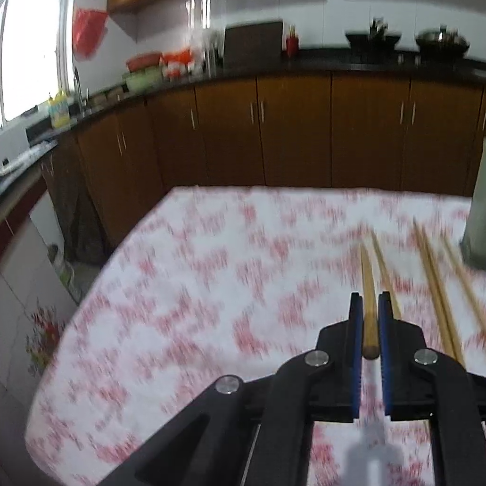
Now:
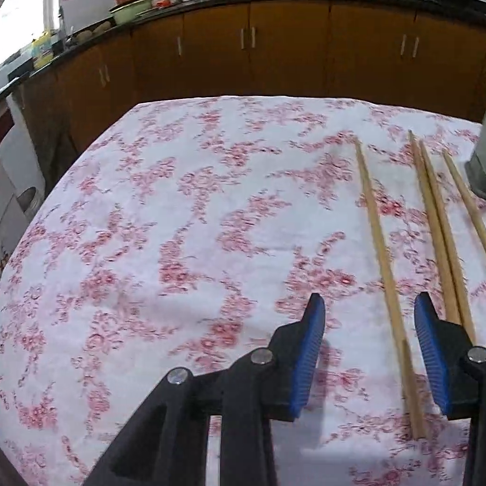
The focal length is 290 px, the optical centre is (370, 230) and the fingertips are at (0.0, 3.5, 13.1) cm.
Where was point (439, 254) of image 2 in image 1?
[439, 318]
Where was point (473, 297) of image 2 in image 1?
[466, 347]
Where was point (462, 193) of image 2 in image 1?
[456, 267]
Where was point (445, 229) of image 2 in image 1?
[443, 298]
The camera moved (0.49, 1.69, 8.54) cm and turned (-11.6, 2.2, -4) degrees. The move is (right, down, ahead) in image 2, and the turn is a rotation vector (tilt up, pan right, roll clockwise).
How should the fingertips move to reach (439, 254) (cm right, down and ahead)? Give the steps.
Same point in image 1: (439, 318)
Lens distortion: too large to triangulate
Depth by eye ~ 20.4 cm
Right of the camera = (x - centre x) * depth / focal length = (439 - 370) * 20.4 / 290 = 4.9 cm
Down from the camera = (y - centre y) * depth / focal length = (254 - 230) * 20.4 / 290 = 1.7 cm
Offset = (right, down, depth) - fingertips = (4.9, 1.7, 20.4) - (0.0, 3.5, 13.1) = (4.9, -1.8, 7.3) cm
If I closed now, would that point be between the fingertips? no
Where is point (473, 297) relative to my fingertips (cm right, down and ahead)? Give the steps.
Same point in image 1: (466, 347)
Lens distortion: too large to triangulate
Depth by eye ~ 18.5 cm
Right of the camera ~ 7.0 cm
Down from the camera ~ 4.5 cm
Offset = (right, down, depth) - fingertips = (7.0, 4.5, 18.5) - (0.0, 3.5, 13.1) = (7.0, 1.0, 5.4) cm
If I closed now, would that point be between the fingertips? no
